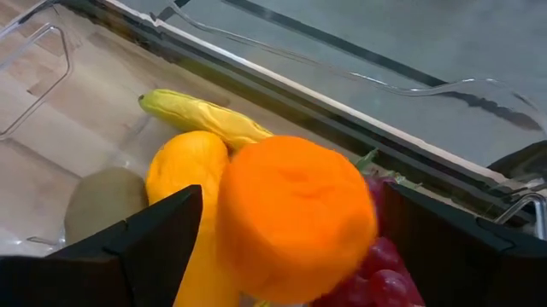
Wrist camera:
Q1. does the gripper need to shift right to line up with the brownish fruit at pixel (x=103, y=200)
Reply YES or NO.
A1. NO.

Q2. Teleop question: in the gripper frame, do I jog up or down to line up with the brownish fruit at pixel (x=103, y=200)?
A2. down

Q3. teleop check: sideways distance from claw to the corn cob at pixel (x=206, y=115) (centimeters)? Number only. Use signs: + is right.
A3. -5.7

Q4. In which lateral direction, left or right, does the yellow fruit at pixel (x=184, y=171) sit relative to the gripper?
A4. left

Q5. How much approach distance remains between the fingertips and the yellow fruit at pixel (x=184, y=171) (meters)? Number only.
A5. 0.051

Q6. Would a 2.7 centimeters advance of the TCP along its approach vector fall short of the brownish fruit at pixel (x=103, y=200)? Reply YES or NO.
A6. YES.

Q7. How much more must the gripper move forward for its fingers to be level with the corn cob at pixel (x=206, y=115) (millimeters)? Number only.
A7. 96

